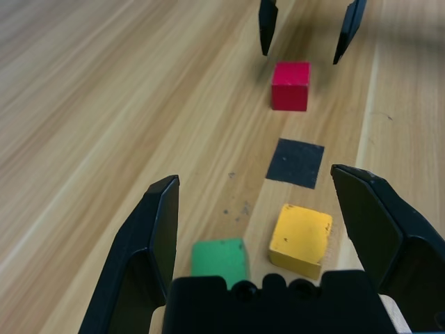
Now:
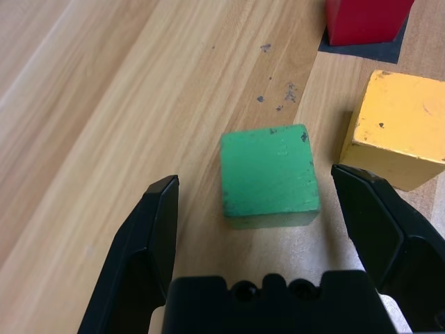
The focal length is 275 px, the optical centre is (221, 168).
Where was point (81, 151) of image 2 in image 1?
[104, 246]
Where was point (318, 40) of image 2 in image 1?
[265, 171]
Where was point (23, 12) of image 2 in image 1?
[73, 143]
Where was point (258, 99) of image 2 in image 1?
[224, 212]
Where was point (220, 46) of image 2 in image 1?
[201, 172]
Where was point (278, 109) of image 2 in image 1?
[237, 220]
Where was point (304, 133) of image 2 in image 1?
[240, 244]
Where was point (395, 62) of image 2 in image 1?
[313, 187]
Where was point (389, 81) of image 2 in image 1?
[291, 211]
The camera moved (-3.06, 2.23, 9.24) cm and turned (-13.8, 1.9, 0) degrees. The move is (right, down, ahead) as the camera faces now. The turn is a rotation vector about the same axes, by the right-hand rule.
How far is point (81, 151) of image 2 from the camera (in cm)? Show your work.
Same point in image 1: (104, 246)
Lens distortion: small
With the camera's turn undone = (104, 246) rotated by (13.8, -1.9, 0) degrees = (98, 178)
Shift in y = 178 - 151 = 27 px
Pixels from centre = 178 - 168 = 10 px
Depth = (focal length * move down - pixels from centre * move ahead) / shift = (275 * 2.23 - 10 * 9.24) / 27 = (613.25 - 92.4) / 27 = 520.85 / 27 = 19.3 cm
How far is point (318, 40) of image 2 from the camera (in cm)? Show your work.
Same point in image 1: (265, 171)
Lens distortion: small
With the camera's turn undone = (265, 171) rotated by (13.8, -1.9, 0) degrees = (257, 104)
Shift in y = 104 - 40 = 64 px
Pixels from centre = 104 - 168 = -64 px
Depth = (focal length * move down - pixels from centre * move ahead) / shift = (275 * 2.23 - (-64) * 9.24) / 64 = (613.25 - (-591.36)) / 64 = 1204.61 / 64 = 18.8 cm
